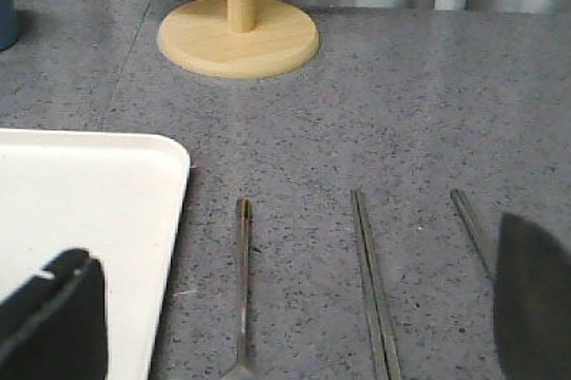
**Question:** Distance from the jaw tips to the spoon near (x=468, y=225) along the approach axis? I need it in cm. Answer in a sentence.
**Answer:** The fingertips would draw level with the spoon near (x=468, y=225) after a forward move of 30.0cm.

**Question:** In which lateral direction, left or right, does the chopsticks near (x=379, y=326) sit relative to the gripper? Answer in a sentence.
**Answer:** To bring the tool in line with the chopsticks near (x=379, y=326), nudge it right.

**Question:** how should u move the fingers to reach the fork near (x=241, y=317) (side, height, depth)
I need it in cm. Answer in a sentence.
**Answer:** The gripper-frame move from the fingertips to the fork near (x=241, y=317) is 3.1cm left, 17.4cm down and 22.0cm forward.

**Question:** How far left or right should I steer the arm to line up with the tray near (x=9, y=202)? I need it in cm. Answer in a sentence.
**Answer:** To line the gripper up with the tray near (x=9, y=202), it needs to move 18.5cm left.

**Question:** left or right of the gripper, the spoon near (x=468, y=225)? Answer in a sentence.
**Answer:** To center on the spoon near (x=468, y=225), the arm must translate right.

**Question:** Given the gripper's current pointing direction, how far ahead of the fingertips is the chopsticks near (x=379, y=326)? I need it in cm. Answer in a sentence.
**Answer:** Counting only the direction the gripper points, the chopsticks near (x=379, y=326) are ahead of the jaw tips by 21.9cm.

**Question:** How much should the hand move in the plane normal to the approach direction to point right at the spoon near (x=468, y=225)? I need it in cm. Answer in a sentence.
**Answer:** The alignment correction needed for the spoon near (x=468, y=225) in the tool frame is 10.8cm right and 16.3cm down.

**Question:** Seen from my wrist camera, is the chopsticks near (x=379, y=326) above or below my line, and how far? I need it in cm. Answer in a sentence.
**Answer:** For the arm to point straight at the chopsticks near (x=379, y=326), its up/down shift in the gripper's own frame is 17.8cm down.

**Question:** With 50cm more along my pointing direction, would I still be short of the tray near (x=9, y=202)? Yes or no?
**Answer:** No

